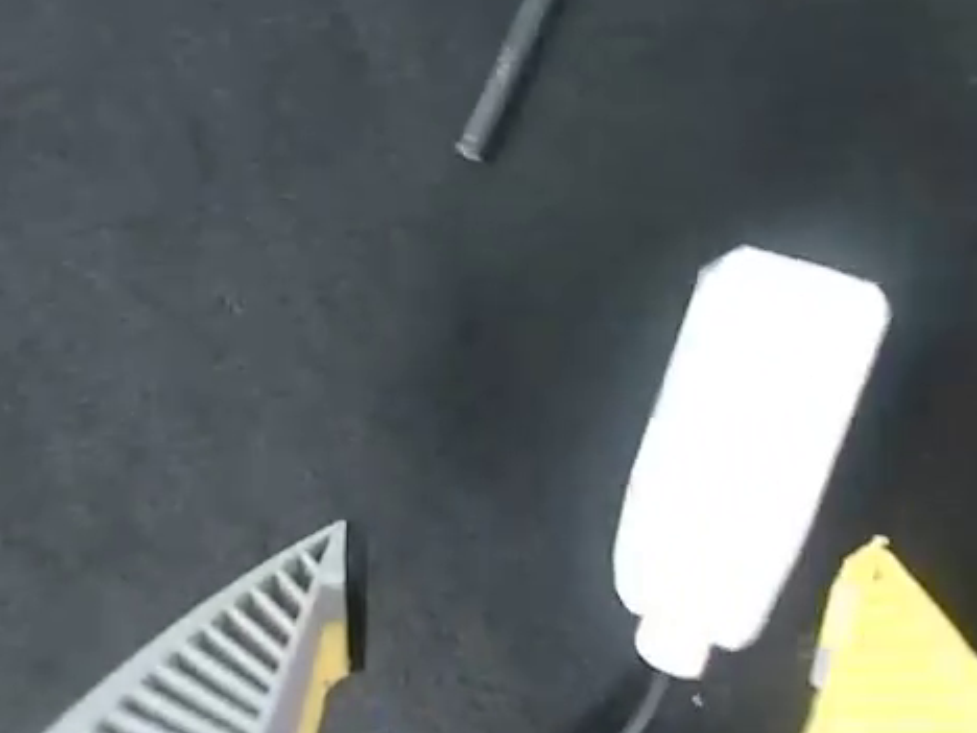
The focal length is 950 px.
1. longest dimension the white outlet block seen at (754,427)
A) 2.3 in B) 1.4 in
A) 2.3 in
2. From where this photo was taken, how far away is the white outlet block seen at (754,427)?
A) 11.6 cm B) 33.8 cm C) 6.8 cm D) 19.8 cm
A) 11.6 cm
